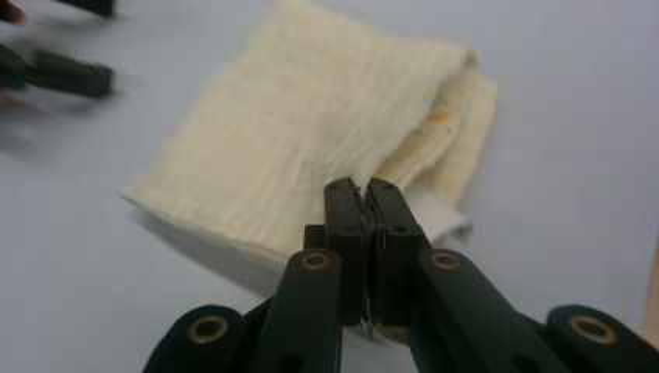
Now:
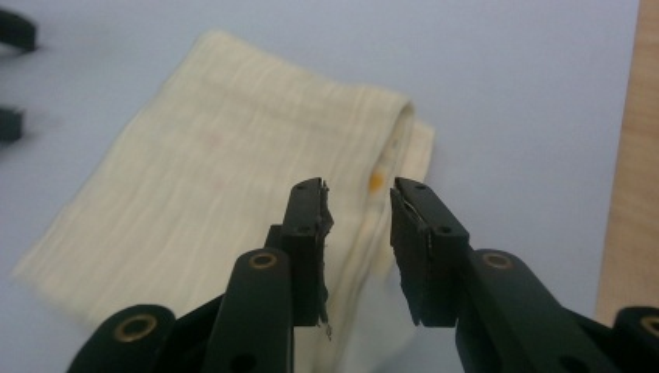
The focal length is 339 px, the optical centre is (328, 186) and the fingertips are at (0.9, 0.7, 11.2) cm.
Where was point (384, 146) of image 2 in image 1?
[448, 92]
